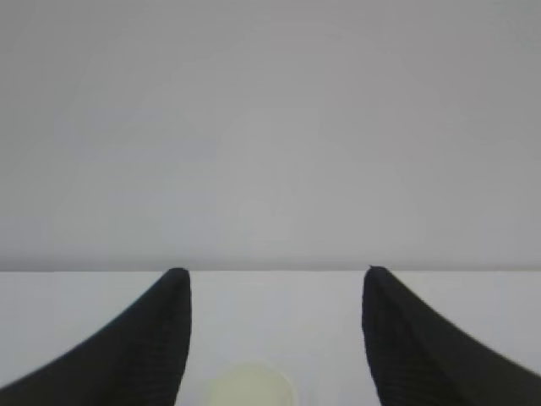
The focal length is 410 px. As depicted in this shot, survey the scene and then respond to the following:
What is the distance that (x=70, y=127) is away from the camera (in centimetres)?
48.0

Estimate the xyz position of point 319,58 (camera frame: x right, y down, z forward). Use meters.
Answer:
(0.055, -0.149, 0.475)

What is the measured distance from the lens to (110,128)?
48.6 centimetres

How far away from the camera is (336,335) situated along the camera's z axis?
0.482m

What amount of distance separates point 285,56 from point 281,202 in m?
0.189

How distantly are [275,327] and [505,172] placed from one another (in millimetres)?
371

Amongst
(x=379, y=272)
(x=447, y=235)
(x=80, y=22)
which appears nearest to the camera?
(x=379, y=272)

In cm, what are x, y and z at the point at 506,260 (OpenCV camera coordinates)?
(36.1, 10.8, 64.1)

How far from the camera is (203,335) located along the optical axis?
45.9 centimetres

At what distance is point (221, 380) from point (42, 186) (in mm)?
339

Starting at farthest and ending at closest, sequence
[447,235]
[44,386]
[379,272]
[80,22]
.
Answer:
1. [447,235]
2. [80,22]
3. [379,272]
4. [44,386]

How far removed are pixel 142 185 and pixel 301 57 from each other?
24.9 cm

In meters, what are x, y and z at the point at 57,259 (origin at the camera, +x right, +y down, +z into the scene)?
(-0.282, 0.093, 0.555)

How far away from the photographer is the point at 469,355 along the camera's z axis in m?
0.074

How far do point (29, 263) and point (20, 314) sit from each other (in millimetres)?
114

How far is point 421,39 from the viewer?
0.477m

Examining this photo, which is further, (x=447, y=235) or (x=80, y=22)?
(x=447, y=235)

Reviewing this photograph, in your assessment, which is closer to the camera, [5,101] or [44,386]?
[44,386]

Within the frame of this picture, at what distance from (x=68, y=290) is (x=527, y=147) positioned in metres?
0.611

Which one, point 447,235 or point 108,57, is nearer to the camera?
point 108,57

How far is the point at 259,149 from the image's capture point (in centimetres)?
51.9

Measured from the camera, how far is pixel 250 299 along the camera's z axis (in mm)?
524

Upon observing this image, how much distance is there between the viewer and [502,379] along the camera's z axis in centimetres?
6.7
